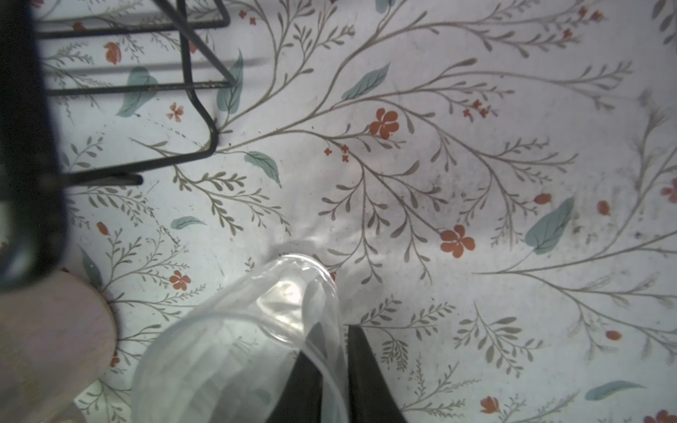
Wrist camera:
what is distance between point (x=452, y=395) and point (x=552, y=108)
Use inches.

approx. 6.6 in

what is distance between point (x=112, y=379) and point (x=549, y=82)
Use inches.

approx. 13.4 in

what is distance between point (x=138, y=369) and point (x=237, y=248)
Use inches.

approx. 4.4 in

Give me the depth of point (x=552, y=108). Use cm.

approx. 12.2 cm

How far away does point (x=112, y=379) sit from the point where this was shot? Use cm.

approx. 18.2 cm

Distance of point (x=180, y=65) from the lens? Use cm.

approx. 13.9 cm

